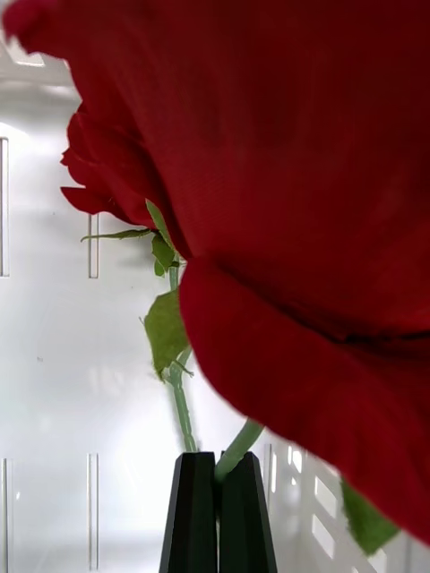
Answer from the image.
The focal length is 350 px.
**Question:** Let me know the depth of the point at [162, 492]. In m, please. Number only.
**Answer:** 0.210

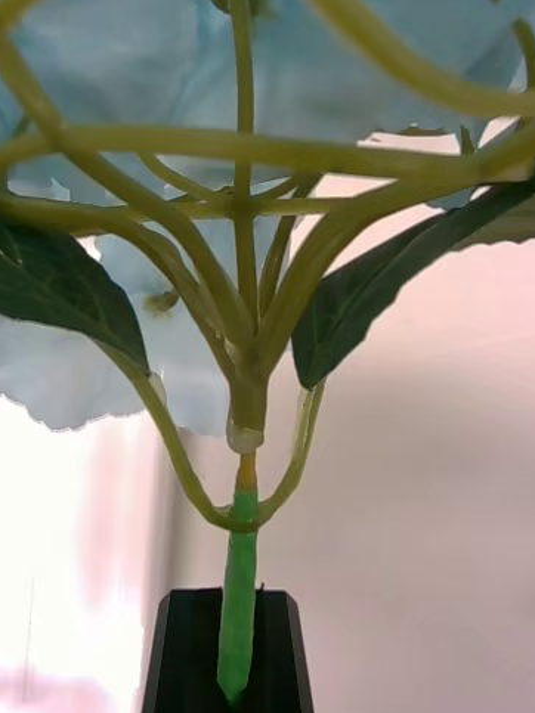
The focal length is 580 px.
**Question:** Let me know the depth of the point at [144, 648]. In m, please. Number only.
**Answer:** 0.330

